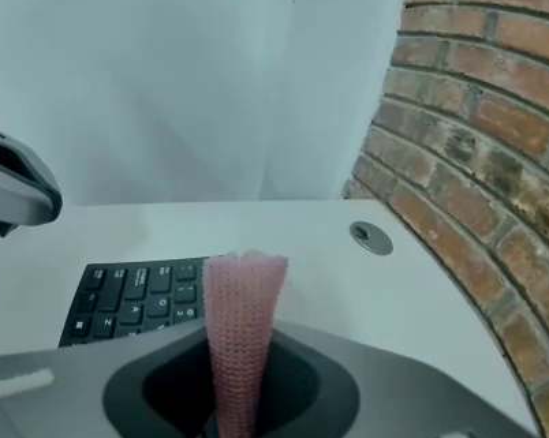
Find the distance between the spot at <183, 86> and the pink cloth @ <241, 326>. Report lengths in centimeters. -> Roughly 37.4 centimeters in a straight line.
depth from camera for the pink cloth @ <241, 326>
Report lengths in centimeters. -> Roughly 7.2 centimeters.
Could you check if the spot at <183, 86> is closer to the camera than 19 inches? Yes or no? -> Yes
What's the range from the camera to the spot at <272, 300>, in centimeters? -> 7.9 centimeters or so.
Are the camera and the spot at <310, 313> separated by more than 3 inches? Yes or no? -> Yes
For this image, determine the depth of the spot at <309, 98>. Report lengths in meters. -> 0.343 meters.
